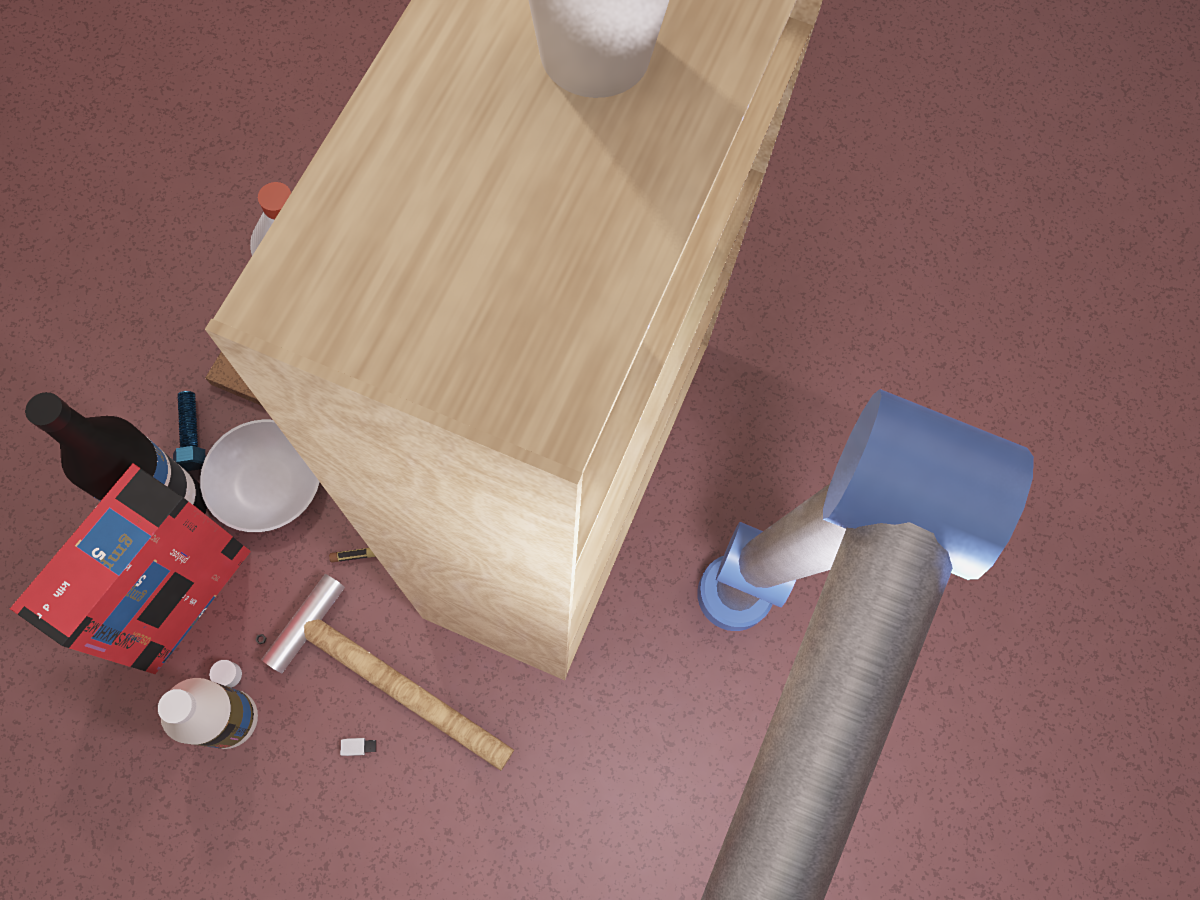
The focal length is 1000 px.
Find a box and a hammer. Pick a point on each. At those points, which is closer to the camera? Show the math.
Box: pixel (132, 575), depth ≈ 90.7 cm
Hammer: pixel (377, 672), depth ≈ 105.2 cm
Depths: 90.7 < 105.2
Closer to the camera: box
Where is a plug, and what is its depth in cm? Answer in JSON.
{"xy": [357, 746], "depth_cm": 104.4}
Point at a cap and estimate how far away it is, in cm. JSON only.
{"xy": [226, 673], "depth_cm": 105.0}
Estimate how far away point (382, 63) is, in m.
0.467
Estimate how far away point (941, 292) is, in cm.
125.7
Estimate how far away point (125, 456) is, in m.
0.934
